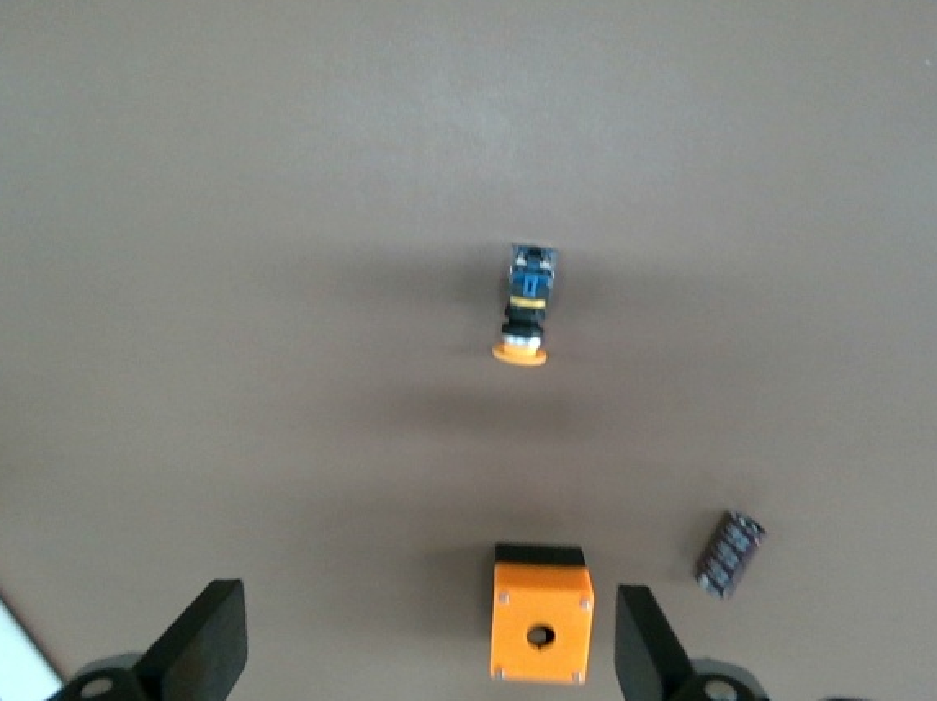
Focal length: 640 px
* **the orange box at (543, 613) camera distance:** 46.2 cm
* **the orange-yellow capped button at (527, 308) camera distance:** 42.4 cm
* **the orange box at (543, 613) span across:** 7.3 cm
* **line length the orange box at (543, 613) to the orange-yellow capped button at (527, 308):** 22.4 cm
